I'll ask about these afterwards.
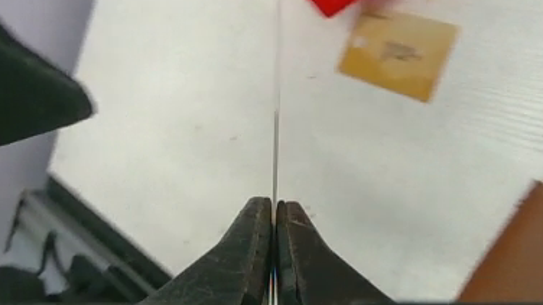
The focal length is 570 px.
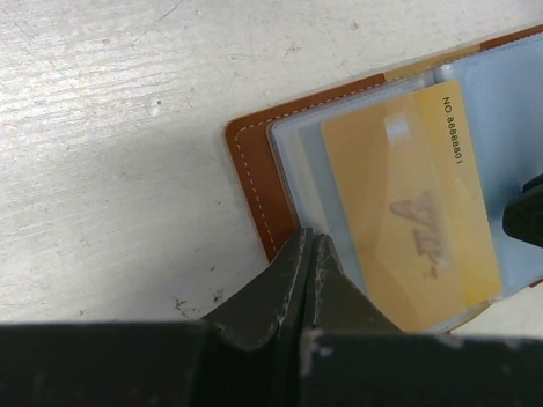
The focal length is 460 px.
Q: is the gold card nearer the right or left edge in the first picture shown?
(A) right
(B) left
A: A
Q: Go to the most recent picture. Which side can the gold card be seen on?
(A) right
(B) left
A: A
